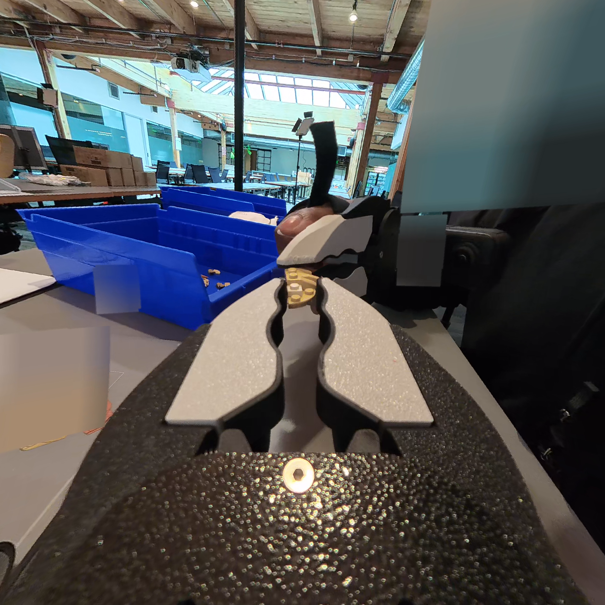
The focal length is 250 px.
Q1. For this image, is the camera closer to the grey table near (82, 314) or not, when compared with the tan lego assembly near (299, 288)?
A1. no

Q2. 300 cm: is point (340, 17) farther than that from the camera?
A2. yes

